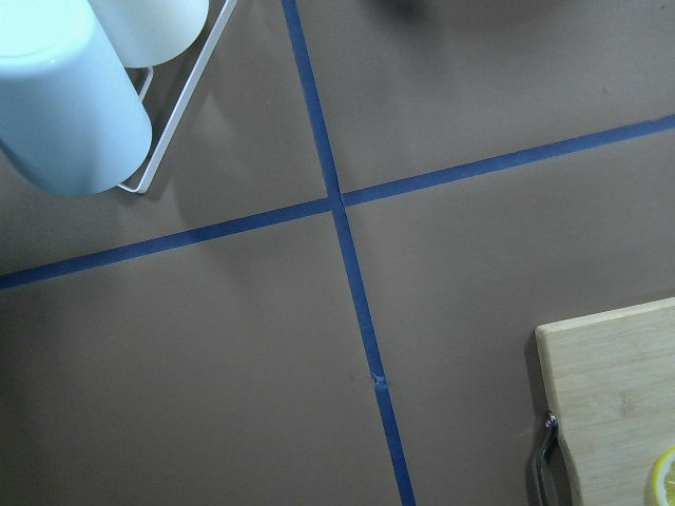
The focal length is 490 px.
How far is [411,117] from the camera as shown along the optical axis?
1.156 feet

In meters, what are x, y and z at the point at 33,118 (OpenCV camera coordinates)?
(-0.132, -0.060, 0.212)

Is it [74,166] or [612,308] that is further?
[612,308]

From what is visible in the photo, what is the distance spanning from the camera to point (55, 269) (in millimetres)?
356

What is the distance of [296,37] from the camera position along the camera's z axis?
1.147ft

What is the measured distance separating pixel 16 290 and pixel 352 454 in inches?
10.79

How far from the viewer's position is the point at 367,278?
0.36 m

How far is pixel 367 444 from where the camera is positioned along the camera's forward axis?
362mm

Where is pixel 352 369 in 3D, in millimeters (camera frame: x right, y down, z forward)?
(11, 83, 360)

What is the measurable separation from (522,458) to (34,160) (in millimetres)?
366

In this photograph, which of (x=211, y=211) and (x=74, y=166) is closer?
(x=74, y=166)

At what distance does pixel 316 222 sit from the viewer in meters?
0.35

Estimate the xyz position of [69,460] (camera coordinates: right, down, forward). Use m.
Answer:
(-0.199, 0.151, 0.362)

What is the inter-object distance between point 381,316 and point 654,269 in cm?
20.2

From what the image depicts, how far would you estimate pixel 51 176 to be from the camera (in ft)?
0.80

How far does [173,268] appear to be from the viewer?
356 mm

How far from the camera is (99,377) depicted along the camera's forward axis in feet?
1.18

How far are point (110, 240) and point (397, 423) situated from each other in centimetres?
24.8

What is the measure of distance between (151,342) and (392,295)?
180 millimetres

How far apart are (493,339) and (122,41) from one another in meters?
0.30
